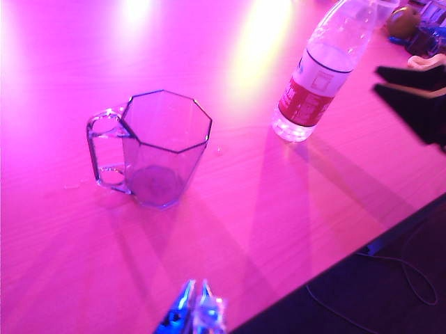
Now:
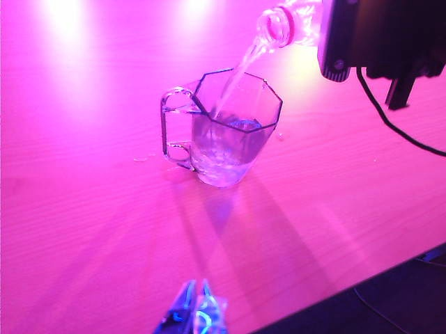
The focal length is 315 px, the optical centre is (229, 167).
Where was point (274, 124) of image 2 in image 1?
[205, 143]
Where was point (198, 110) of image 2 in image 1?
[127, 134]
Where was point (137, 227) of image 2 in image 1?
[71, 259]
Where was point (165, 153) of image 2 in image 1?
[97, 178]
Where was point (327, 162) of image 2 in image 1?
[263, 173]
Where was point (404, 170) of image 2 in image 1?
[333, 175]
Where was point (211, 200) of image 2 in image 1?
[150, 222]
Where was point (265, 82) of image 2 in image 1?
[194, 102]
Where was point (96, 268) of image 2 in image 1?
[27, 308]
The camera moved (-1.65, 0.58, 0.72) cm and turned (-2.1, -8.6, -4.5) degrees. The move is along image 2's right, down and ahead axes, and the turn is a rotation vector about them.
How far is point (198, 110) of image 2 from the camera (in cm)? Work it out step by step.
Same point in image 1: (127, 134)
Lens distortion: small
Corrected for the turn = (127, 134) rotated by (2.1, 8.6, 4.5) degrees = (180, 118)
Shift in x = 180 − 198 = -18 px
Pixels from centre = 180 − 229 = -49 px
Depth = (focal length × move right − pixels from centre × move ahead) ÷ shift = (315 × (-1.65) − (-49) × 0.72) ÷ (-18) = (-519.75 − (-35.28)) ÷ (-18) = -484.47 ÷ (-18) = 26.9 cm
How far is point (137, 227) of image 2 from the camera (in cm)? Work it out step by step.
Same point in image 1: (71, 259)
Lens distortion: small
Corrected for the turn = (71, 259) rotated by (2.1, 8.6, 4.5) degrees = (122, 231)
Shift in x = 122 − 137 = -15 px
Pixels from centre = 122 − 229 = -107 px
Depth = (focal length × move right − pixels from centre × move ahead) ÷ shift = (315 × (-1.65) − (-107) × 0.72) ÷ (-15) = (-519.75 − (-77.04)) ÷ (-15) = -442.71 ÷ (-15) = 29.5 cm
